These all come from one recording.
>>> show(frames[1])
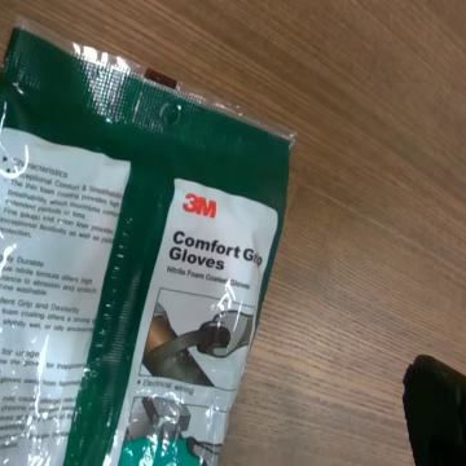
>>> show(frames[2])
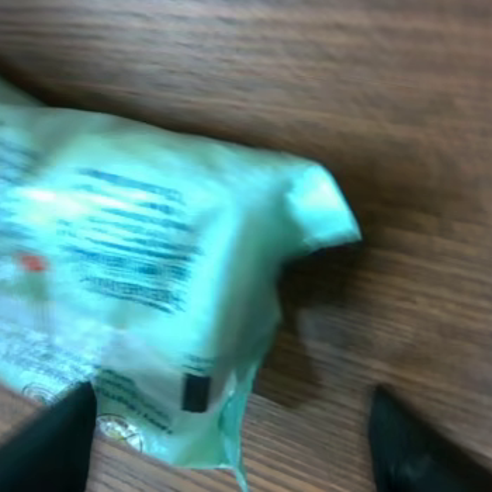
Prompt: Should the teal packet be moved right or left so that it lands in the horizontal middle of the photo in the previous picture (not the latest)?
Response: right

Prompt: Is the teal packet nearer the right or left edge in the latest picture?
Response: left

